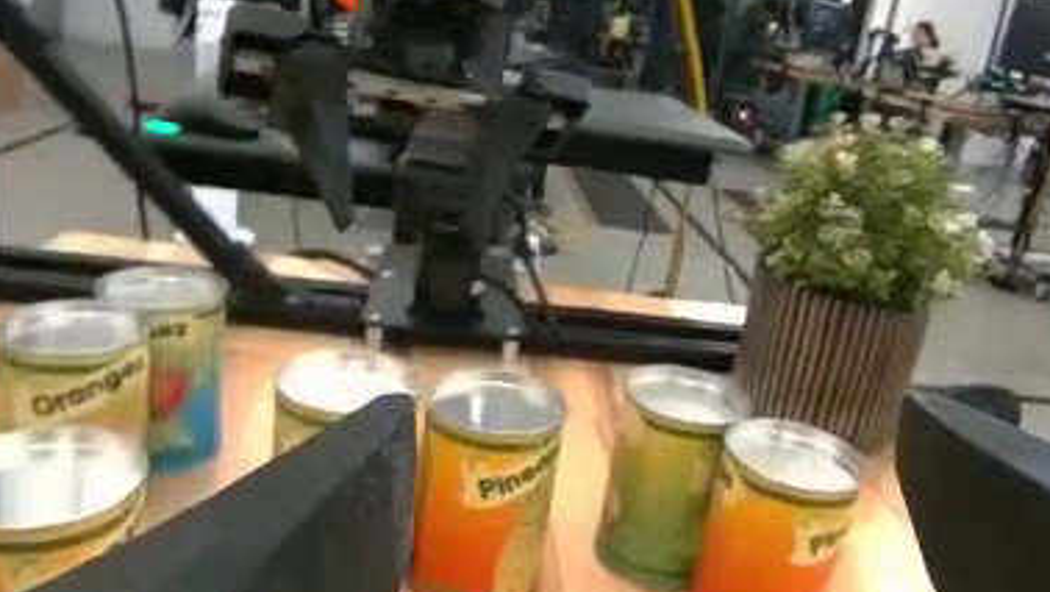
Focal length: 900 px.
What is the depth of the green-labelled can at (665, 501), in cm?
47.0
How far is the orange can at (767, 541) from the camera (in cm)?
40.6
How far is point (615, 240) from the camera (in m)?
3.771
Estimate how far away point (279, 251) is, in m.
0.862
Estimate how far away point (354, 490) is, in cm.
8.2
